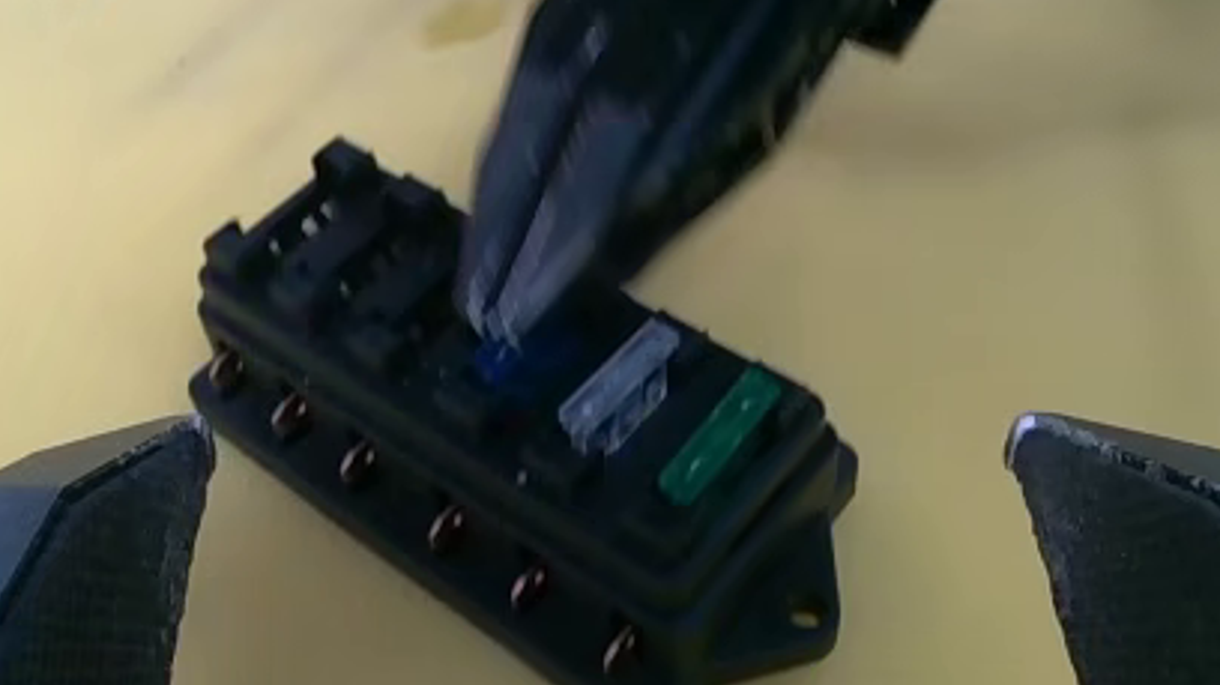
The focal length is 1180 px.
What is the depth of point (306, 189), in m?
0.186
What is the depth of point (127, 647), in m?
0.084
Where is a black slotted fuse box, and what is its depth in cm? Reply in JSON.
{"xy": [614, 495], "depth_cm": 14.8}
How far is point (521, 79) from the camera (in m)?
0.151
